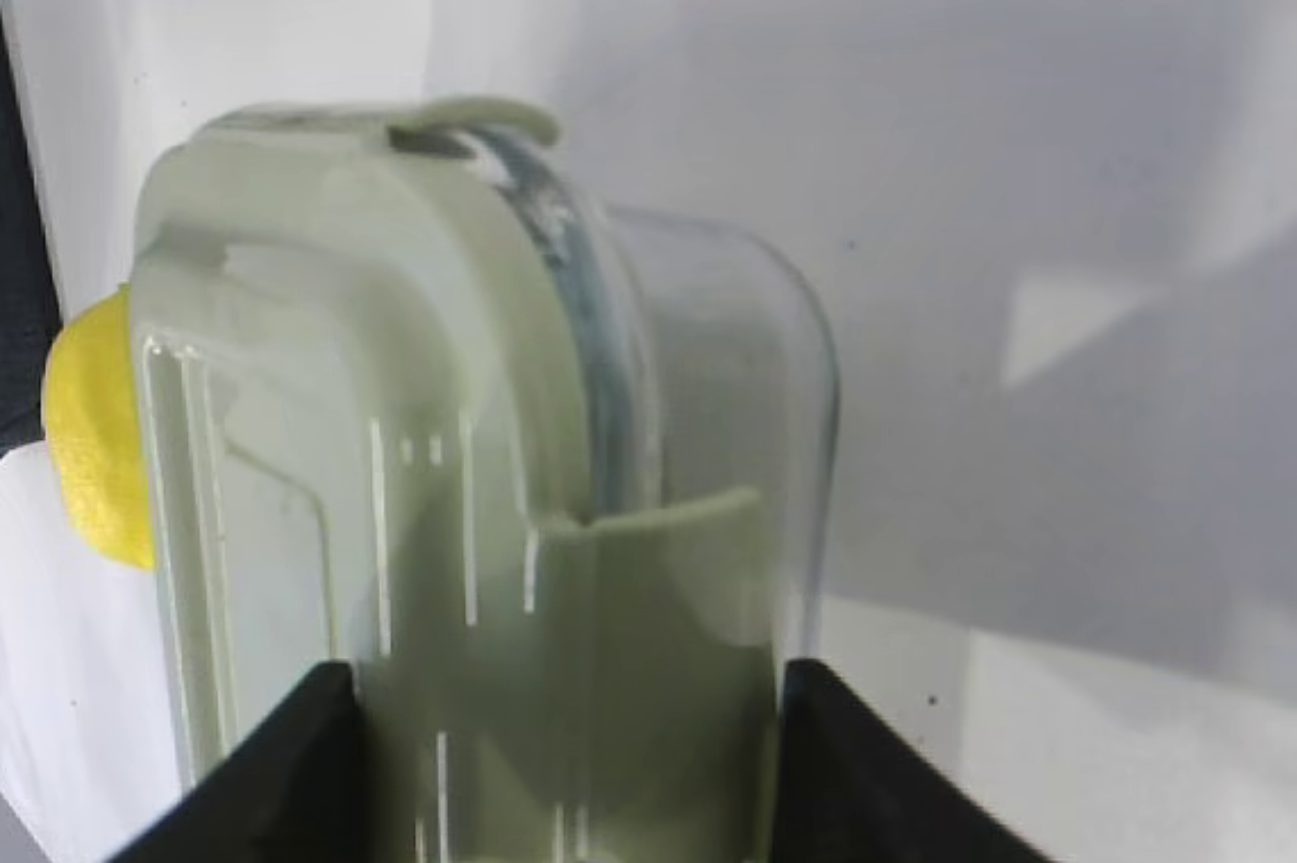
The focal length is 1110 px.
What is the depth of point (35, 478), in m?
0.472
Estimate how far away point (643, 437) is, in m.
0.097
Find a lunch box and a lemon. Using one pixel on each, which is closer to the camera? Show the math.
Lunch box: at (478, 455), depth ≈ 9.7 cm
Lemon: at (96, 446), depth ≈ 25.1 cm
Comparison: 9.7 < 25.1
Answer: lunch box
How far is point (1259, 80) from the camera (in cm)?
10.0
